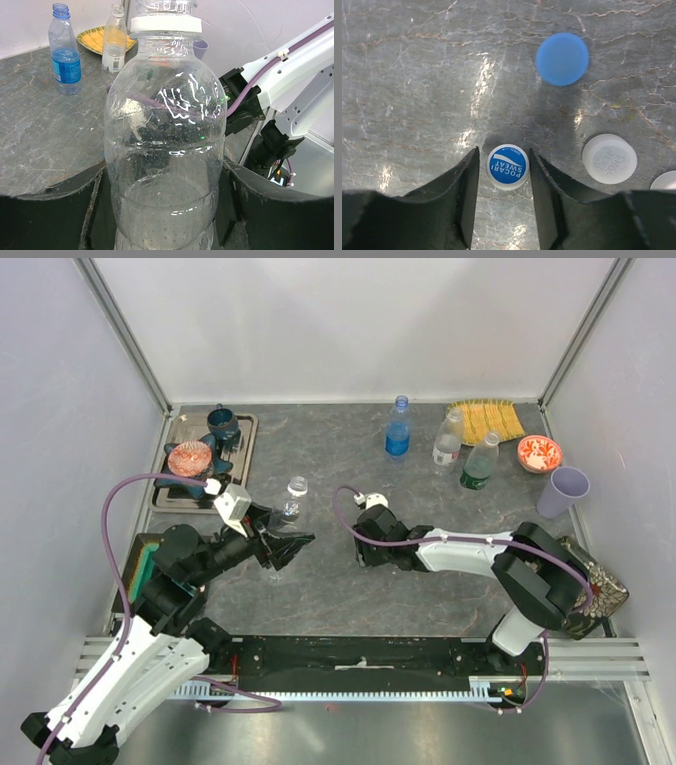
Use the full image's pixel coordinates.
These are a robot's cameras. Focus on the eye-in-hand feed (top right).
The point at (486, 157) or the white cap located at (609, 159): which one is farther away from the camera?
the point at (486, 157)
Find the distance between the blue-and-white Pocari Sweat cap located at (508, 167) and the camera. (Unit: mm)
136 mm
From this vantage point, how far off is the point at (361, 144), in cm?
18.0 cm
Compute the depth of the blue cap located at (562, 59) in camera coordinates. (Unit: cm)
12.5 cm
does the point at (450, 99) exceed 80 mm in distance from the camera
yep
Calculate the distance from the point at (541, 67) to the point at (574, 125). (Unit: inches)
1.8 in
